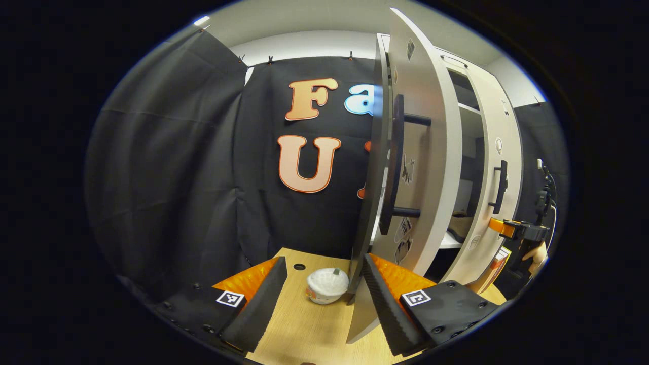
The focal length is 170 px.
[request] Is the spot at (243, 134) more than 600 millimetres from where the picture was taken?
a: No
b: Yes
[reply] b
[request] Estimate the camera's range to the spot at (333, 283).
a: 199 millimetres
b: 409 millimetres
[reply] b
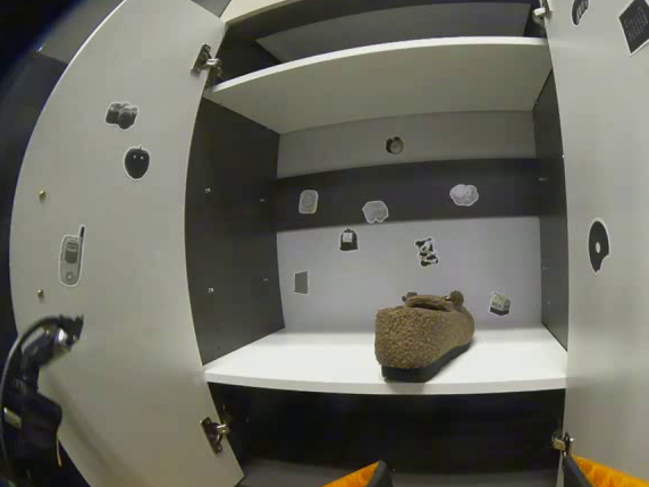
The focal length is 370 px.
[request] Is the spot at (374, 433) more than 1000 millimetres from where the picture was taken?
a: No
b: Yes
[reply] a
[request] Estimate the camera's range to the spot at (272, 381).
a: 438 millimetres
b: 217 millimetres
c: 883 millimetres
[reply] a
